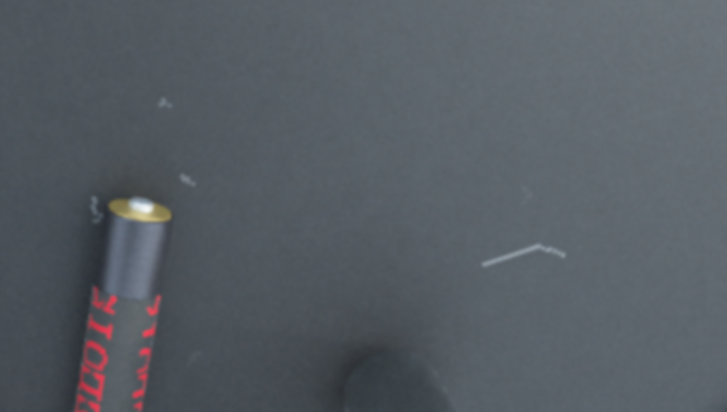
### How far apart, point to point, are the battery at <118, 337> and pixel <54, 43> in inches? Leave out the unit.
1.8

### Estimate how far pixel <372, 11> lies from pixel <83, 389> in the physical scene. Answer in inches. Leave out the unit.
2.9

### I want to know how far pixel <69, 170> is from the camera. Answer in inches. Leave out the unit.
7.0

### What's the depth to the battery at <118, 337> in inches? Leave out the unit.
7.0

### How far is pixel <372, 11> from me, looking through this camera in inches? Leave out the unit.
7.1

### Distance, pixel <345, 372> to pixel <69, 170> in inches? Leave out the unit.
2.2

### Looking at this photo, what's the depth of pixel <83, 389> in inches? Leave out the unit.
7.1

